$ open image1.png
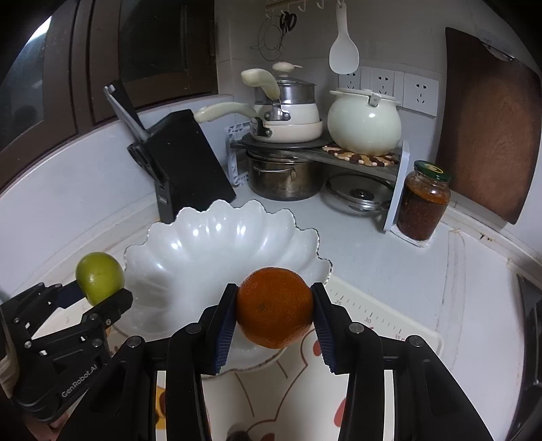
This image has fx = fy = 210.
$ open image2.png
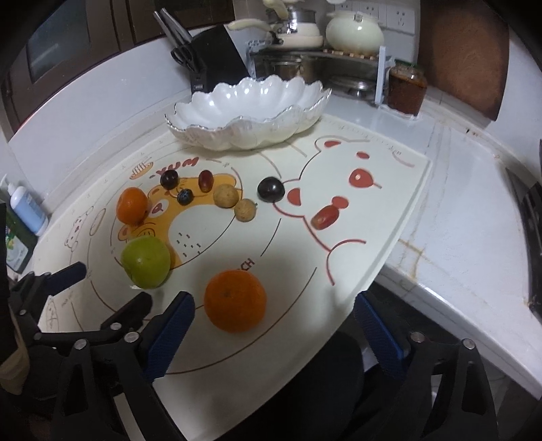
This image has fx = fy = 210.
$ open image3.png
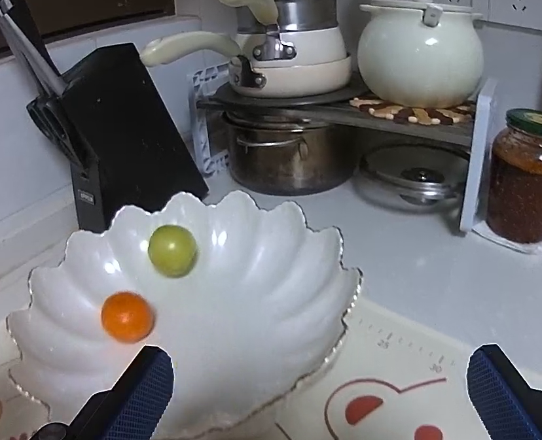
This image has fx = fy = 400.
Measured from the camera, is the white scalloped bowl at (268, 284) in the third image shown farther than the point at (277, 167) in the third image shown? No
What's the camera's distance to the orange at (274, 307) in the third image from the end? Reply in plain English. About 9.6 centimeters from the camera.
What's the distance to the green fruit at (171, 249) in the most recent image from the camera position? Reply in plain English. Estimated at 38.2 centimeters.
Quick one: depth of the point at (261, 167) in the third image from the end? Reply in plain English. 45.0 centimeters.
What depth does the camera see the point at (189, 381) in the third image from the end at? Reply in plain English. About 4.7 centimeters.
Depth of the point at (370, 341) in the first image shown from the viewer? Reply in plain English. Depth: 6.3 centimeters.
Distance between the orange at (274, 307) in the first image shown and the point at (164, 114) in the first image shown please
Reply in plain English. Best guess: 47.7 centimeters.
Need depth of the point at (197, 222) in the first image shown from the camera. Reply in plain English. Close to 34.1 centimeters.
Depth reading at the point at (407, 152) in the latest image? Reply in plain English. The camera is 55.0 centimeters from the point at (407, 152) in the latest image.
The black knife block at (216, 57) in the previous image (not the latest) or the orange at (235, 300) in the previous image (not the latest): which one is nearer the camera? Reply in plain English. Looks like the orange.
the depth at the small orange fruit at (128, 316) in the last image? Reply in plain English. Roughly 31.7 centimeters.
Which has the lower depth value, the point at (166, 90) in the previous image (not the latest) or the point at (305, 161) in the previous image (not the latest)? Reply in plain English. The point at (305, 161) in the previous image (not the latest), I think.
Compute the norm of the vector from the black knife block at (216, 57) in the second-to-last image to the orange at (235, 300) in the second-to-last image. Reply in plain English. About 53.2 centimeters.
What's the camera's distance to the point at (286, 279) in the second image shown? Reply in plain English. Approximately 17.3 centimeters.
